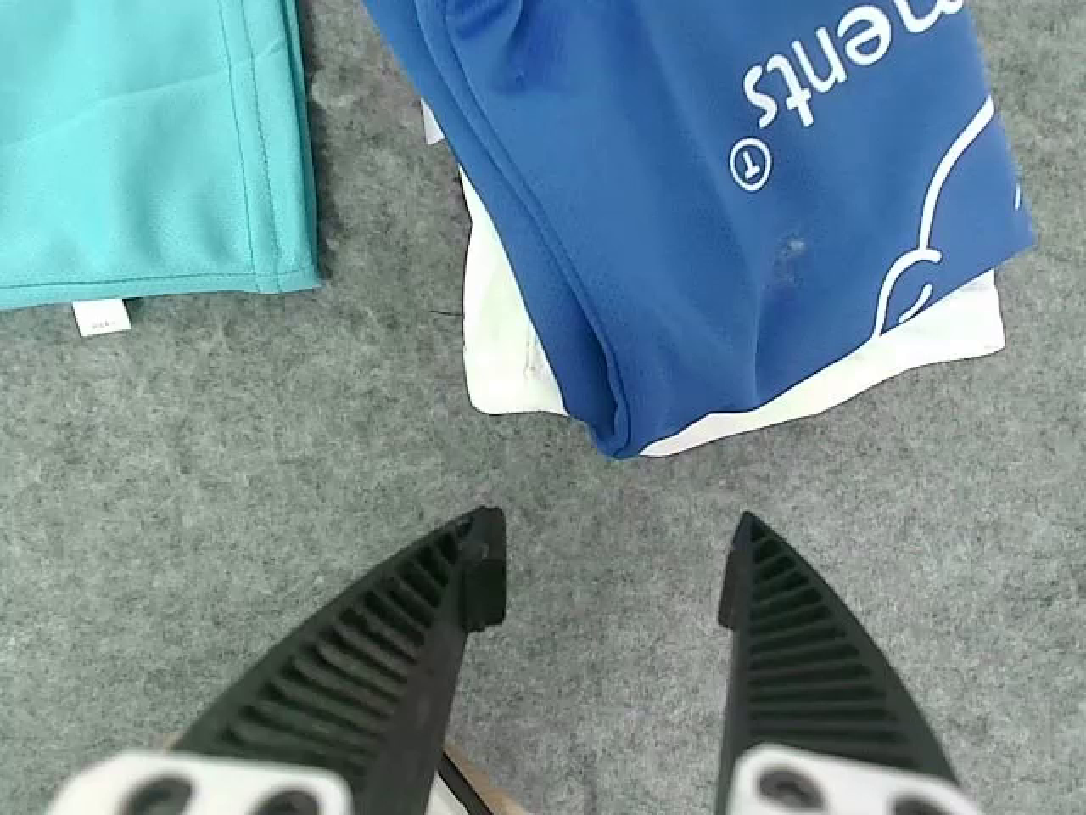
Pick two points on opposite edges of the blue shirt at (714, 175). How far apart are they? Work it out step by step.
True size: about 13.9 cm
Edge pixels: (468, 241), (993, 101)
Size in pixels = sqrt((993 - 468)^2 + (241 - 101)^2) = 543 px
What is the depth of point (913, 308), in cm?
20.1
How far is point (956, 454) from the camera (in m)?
0.280
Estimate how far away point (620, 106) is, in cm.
16.7
